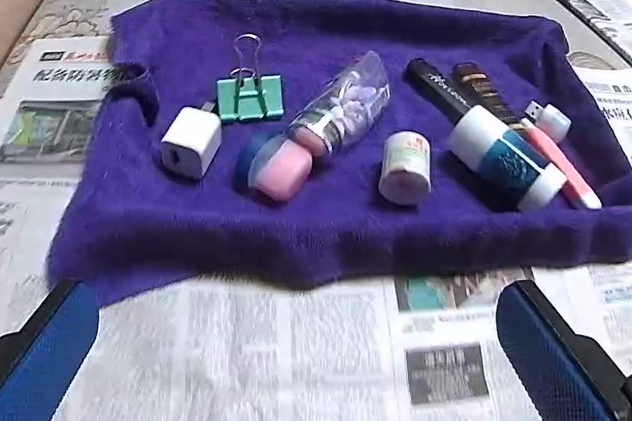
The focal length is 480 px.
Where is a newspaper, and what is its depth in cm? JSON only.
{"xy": [626, 26], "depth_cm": 48.7}
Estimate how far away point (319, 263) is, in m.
0.23
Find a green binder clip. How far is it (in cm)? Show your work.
Position in the image: (247, 96)
Opposite edges: (219, 79), (279, 75)
Apparent span = √((279 − 219)² + (79 − 75)²) = 60 px
Real span ≈ 3.8 cm
Depth = focal length × real span / apparent span = 480 × 3.8 / 60 = 30.4 cm
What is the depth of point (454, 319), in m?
0.23
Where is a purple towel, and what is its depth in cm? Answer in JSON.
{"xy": [135, 226], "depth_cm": 21.4}
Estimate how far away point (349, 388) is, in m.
0.20
